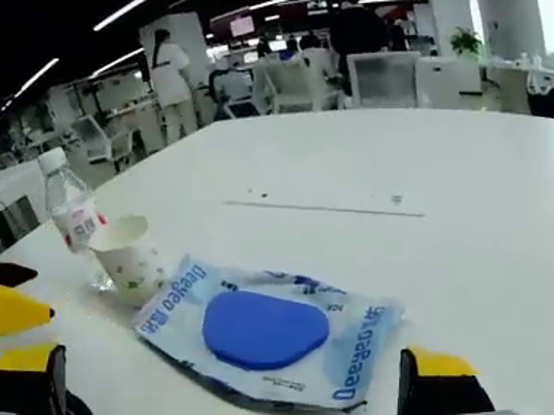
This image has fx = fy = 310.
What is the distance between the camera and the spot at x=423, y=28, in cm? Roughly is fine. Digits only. 459
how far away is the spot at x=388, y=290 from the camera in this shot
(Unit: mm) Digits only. 262
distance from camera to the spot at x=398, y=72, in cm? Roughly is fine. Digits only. 160
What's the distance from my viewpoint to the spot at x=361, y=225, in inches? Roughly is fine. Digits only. 14
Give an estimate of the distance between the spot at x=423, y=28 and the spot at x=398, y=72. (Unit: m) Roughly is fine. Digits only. 4.44
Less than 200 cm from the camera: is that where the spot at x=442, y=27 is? no
